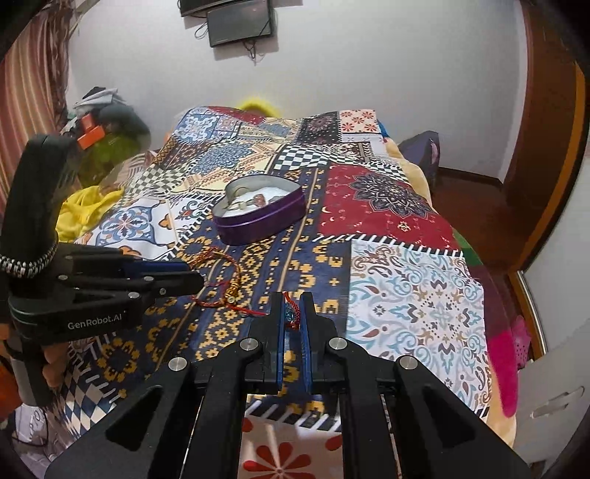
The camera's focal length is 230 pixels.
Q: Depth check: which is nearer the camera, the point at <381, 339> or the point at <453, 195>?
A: point at <381, 339>
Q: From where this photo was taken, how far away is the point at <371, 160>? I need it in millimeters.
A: 454
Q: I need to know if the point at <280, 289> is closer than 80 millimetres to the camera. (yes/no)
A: no
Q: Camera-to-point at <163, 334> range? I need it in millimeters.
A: 151
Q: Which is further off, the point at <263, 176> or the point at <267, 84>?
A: point at <267, 84>
